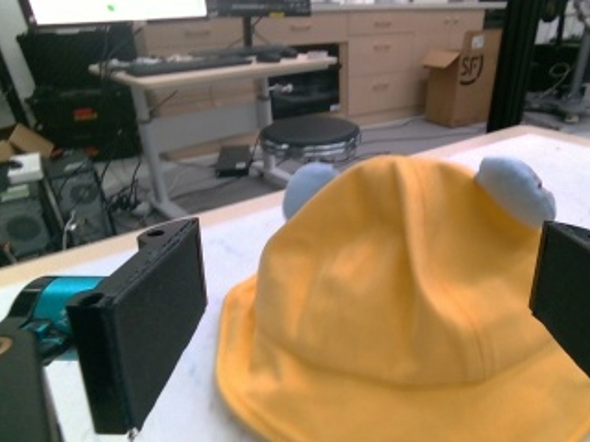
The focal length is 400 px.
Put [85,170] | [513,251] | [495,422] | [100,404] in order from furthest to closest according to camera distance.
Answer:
[85,170], [513,251], [495,422], [100,404]

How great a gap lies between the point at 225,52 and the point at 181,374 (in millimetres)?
1662

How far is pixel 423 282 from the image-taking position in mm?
181

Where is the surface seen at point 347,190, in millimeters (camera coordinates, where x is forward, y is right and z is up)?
(223, 30, 17)

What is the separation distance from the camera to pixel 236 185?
213.5 centimetres

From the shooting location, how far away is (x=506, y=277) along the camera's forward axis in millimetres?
194

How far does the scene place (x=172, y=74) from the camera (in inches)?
54.90

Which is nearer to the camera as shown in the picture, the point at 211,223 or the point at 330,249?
the point at 330,249

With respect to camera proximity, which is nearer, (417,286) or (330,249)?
(417,286)

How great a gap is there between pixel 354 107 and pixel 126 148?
62.68 inches

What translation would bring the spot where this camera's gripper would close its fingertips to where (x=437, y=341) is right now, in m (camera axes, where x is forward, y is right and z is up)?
(0.061, 0.044, -0.046)

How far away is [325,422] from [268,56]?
1565 millimetres

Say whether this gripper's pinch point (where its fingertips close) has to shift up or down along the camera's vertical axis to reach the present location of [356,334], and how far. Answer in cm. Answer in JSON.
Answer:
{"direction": "down", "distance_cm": 4.8}

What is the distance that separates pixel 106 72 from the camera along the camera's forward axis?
1.478 m

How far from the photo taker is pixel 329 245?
8.90 inches

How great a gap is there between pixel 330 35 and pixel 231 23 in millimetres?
676

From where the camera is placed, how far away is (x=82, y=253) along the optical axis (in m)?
0.380

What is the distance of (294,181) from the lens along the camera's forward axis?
0.806ft

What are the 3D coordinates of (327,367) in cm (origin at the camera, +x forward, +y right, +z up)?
(19.6, 1.6, -7.2)

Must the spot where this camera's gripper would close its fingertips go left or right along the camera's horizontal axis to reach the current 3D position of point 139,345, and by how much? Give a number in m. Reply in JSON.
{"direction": "left", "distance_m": 0.046}

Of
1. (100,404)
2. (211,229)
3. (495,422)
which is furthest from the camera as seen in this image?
(211,229)

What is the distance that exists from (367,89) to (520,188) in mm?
2954

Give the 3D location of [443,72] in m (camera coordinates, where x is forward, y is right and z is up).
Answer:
(2.807, 1.075, 1.075)

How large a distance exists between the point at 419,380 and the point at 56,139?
2.767 meters

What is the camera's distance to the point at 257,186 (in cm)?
210.7

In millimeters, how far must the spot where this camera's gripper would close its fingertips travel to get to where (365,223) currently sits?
110

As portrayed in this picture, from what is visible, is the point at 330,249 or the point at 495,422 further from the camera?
the point at 330,249
